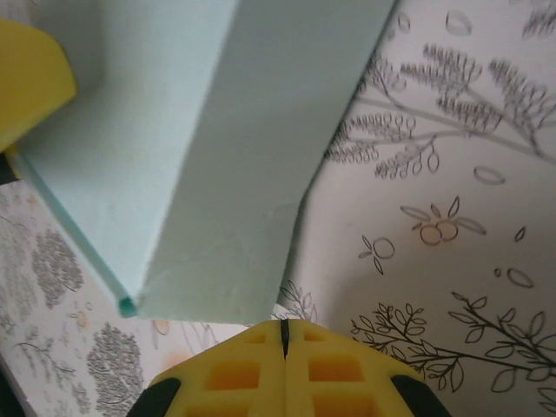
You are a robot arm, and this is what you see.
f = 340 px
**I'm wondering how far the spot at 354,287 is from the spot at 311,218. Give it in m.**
0.024

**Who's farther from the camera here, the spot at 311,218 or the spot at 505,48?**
spot at 311,218

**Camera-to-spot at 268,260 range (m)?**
0.105

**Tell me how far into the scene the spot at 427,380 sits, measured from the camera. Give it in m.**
0.086

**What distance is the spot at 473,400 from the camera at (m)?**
0.080

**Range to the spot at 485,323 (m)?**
0.078

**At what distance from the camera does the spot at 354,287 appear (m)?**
0.097

